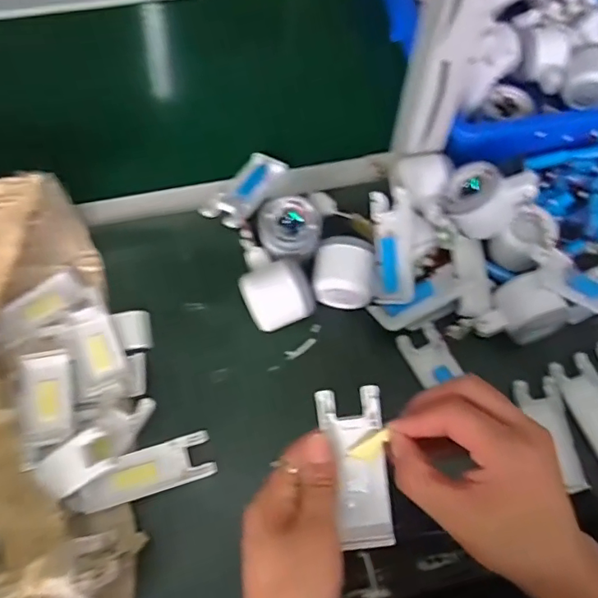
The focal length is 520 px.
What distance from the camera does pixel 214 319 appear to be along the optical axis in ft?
1.731

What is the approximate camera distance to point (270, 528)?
0.305 meters

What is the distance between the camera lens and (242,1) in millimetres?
777

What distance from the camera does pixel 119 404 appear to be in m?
0.483

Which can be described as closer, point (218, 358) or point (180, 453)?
point (180, 453)

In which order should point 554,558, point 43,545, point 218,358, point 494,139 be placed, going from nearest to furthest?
point 554,558 < point 43,545 < point 218,358 < point 494,139

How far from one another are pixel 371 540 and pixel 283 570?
0.067 m

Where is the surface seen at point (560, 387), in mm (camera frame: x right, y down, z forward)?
(253, 86, 487)

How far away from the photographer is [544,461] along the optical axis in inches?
11.23

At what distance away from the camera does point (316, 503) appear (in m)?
0.313

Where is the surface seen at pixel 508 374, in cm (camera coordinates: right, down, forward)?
(20.4, 7.5, 49.4)

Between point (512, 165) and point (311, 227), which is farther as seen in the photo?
point (512, 165)

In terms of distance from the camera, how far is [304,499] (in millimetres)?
315

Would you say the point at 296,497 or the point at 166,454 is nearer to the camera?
the point at 296,497

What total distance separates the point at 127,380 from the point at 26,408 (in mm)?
84

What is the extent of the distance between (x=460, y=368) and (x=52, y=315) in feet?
1.301

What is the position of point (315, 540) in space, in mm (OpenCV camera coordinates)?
(10, 144, 303)

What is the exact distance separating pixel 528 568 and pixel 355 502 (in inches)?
4.46

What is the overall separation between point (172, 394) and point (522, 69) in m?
0.559

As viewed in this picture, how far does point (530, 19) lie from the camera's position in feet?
1.991

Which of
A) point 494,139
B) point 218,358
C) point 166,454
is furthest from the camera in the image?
point 494,139

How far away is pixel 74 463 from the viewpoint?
43.3 cm

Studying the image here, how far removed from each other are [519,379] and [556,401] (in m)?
0.039
